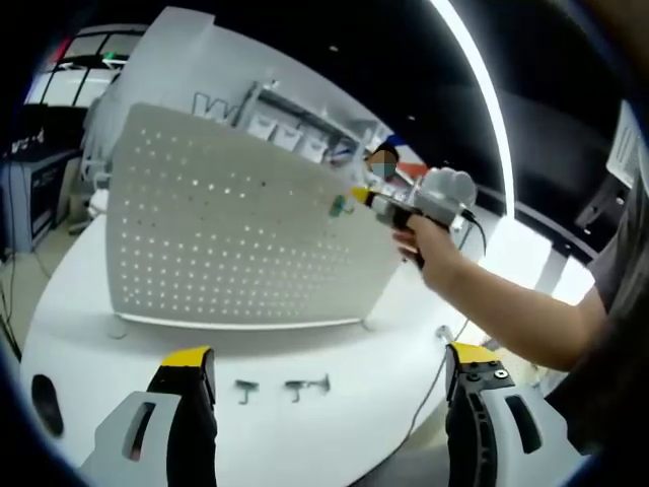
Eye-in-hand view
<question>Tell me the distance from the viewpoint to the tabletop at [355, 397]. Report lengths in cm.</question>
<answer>37.1 cm</answer>
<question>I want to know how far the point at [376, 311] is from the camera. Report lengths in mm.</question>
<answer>795 mm</answer>
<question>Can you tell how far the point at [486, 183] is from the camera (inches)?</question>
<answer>142.9 in</answer>
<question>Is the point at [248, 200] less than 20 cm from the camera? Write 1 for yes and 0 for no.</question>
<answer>0</answer>
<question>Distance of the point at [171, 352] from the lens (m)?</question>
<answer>0.276 m</answer>
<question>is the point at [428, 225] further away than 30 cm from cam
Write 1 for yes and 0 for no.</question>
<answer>0</answer>
